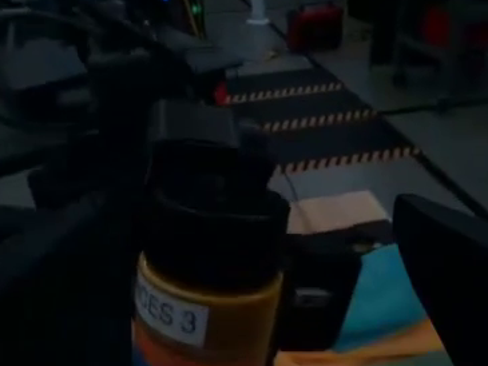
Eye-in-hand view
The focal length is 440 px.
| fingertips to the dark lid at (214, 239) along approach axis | 8 millimeters. |
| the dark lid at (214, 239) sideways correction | Left by 12 millimeters. |
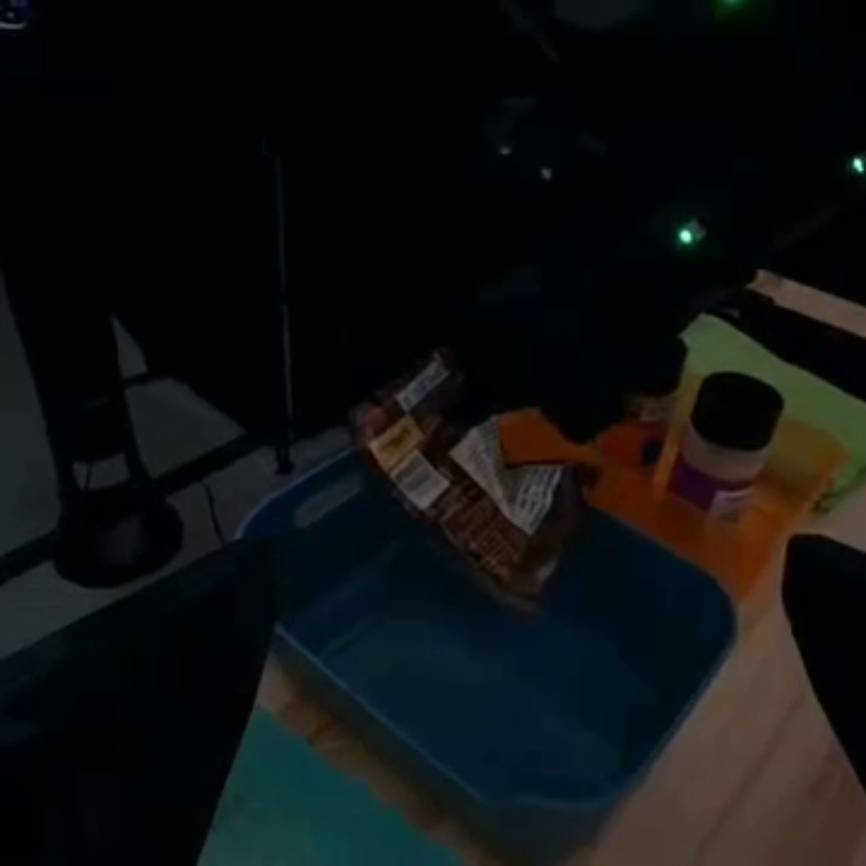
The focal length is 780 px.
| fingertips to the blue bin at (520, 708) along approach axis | 221 millimeters. |
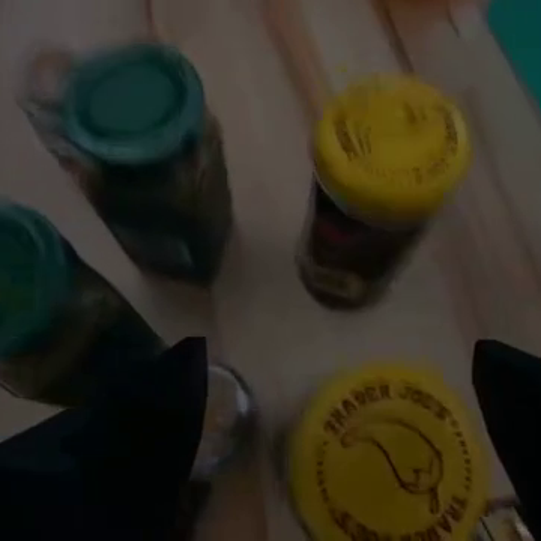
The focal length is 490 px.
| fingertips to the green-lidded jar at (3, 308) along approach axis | 17 millimeters. |
